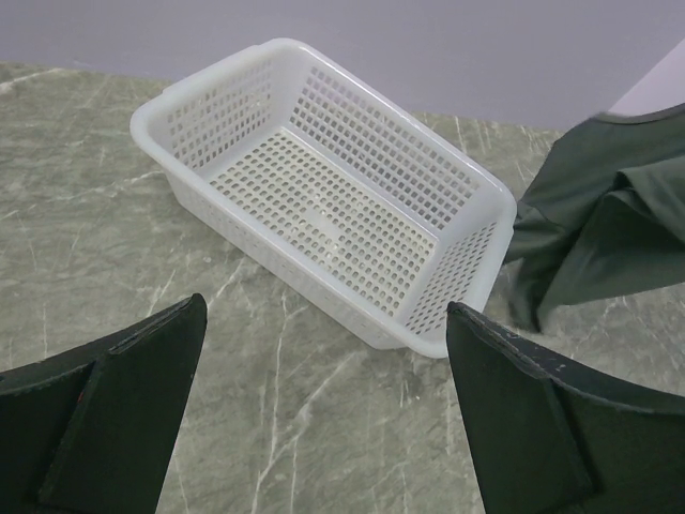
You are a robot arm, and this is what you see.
Input: How far is the surface at (395, 434) to the surface at (171, 212)?
Output: Around 31.9 cm.
Input: distance camera the surface at (233, 133)
Output: 48.8 cm from the camera.
Input: From where the camera is, is the surface at (74, 448) the more distant one compared to the surface at (477, 218)? Answer yes or no.
Output: No
Input: I'd like to know which is nearer the camera: the surface at (265, 231) or the surface at (440, 432).
Output: the surface at (265, 231)
Input: distance from the surface at (74, 448) to the surface at (265, 231)?
Output: Around 27.1 cm, point to point.
